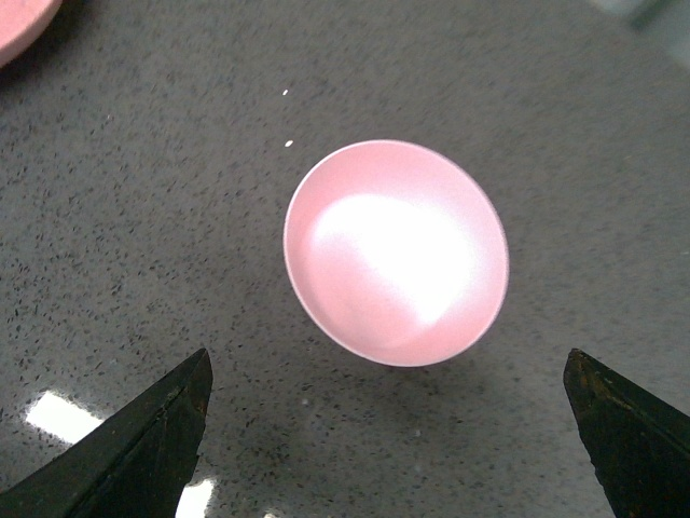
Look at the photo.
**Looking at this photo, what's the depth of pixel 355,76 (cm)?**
30.3 cm

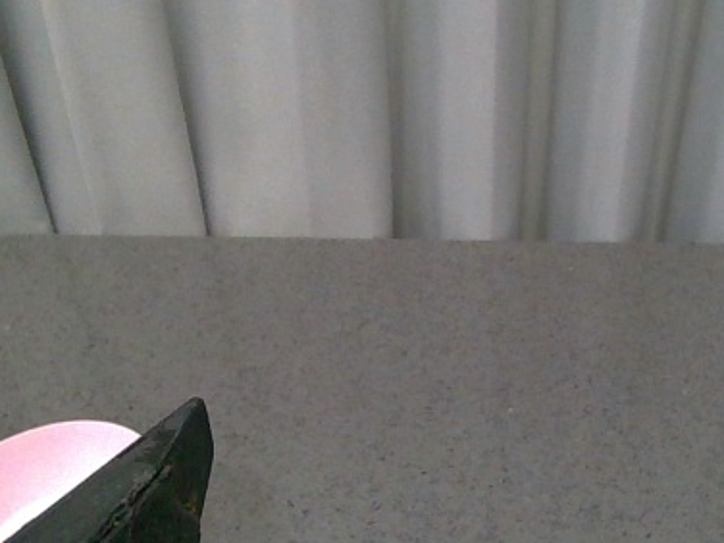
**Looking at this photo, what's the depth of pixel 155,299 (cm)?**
65.9 cm

